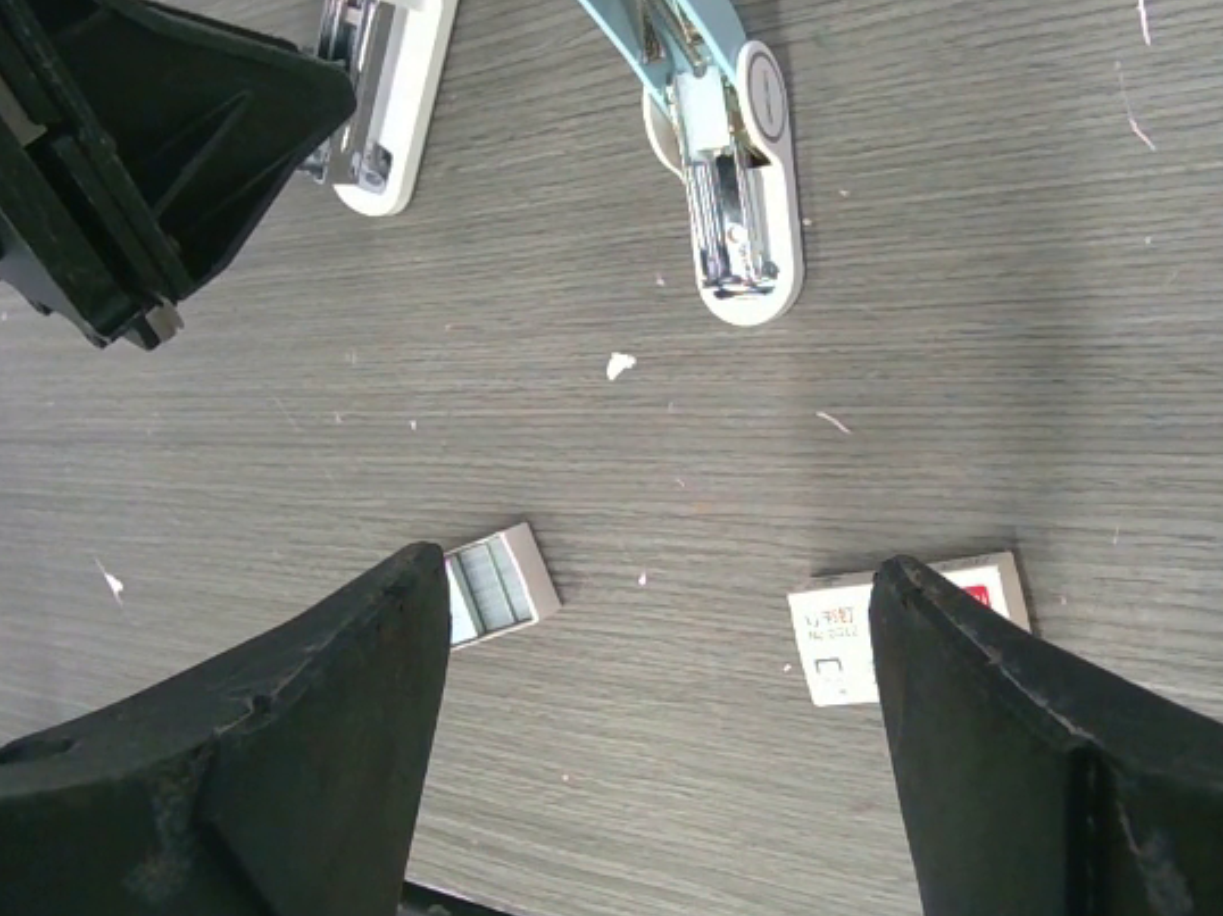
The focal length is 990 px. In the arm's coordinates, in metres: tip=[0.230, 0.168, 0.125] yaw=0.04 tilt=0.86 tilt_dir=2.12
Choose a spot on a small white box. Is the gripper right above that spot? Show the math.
Small white box: pixel (833, 603)
Where the gripper would land: (887, 469)
Offset right in the image: about -0.008 m
Offset up in the image: about -0.033 m
Image right, in the arm's axes = (cos(yaw), sin(yaw)) = (cos(0.04), sin(0.04)) = (0.999, 0.040)
Image up, in the arm's axes = (-sin(yaw), cos(yaw)) = (-0.040, 0.999)
Move = offset right * image right + offset up * image up = -0.008 * (0.999, 0.040) + (-0.033) * (-0.040, 0.999) = (-0.007, -0.033) m
Target = tip + move = (0.230, 0.168) + (-0.007, -0.033) = (0.223, 0.135) m
Distance to move = sqrt((-0.007)^2 + (-0.033)^2) = 0.034 m
Lined up (within 0.02 m)? 0.034 >= 0.02, so no
